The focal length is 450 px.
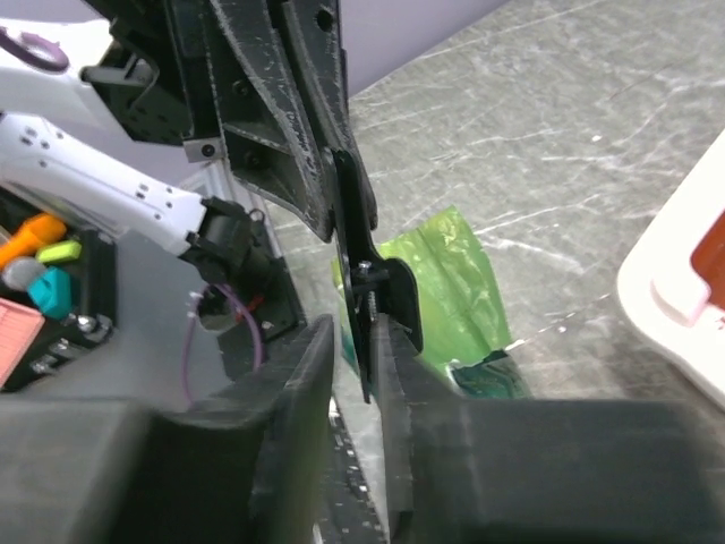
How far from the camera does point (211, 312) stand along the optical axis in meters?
0.624

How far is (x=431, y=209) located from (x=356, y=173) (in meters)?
0.452

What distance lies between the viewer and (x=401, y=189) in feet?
2.049

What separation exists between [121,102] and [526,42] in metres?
0.604

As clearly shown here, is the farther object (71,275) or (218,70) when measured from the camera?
(71,275)

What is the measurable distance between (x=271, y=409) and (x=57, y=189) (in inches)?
18.79

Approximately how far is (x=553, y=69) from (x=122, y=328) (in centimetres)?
74.6

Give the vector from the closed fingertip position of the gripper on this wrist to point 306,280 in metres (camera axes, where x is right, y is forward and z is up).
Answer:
(-0.083, 0.458, 0.004)

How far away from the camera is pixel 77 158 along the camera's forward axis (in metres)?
0.436

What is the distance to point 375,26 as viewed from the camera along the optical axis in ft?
2.360

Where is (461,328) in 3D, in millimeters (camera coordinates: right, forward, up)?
(67, 330, -43)

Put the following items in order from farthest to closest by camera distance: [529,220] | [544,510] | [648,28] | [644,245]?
[648,28] > [529,220] > [644,245] > [544,510]

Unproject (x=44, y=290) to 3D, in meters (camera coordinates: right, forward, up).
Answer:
(-0.482, 0.651, -0.031)

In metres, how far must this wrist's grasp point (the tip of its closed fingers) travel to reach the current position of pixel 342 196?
0.043

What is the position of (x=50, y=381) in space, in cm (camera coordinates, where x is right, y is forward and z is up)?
(-49.5, 68.0, -17.2)

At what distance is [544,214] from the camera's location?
0.530 m

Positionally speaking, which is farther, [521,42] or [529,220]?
[521,42]

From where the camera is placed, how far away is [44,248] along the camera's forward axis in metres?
0.714

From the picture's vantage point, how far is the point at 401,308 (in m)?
0.147

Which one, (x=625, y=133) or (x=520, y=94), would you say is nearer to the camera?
(x=625, y=133)

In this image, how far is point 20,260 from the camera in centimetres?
67.8

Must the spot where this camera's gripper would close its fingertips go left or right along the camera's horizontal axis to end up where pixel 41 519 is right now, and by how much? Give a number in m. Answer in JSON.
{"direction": "left", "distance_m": 0.016}

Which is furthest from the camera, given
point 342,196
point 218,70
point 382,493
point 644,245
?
point 382,493

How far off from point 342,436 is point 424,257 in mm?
244

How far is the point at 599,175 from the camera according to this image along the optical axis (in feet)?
1.735

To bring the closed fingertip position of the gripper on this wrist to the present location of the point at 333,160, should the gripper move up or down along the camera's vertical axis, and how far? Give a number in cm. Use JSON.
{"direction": "up", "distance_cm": 5.5}

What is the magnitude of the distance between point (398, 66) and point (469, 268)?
0.565m
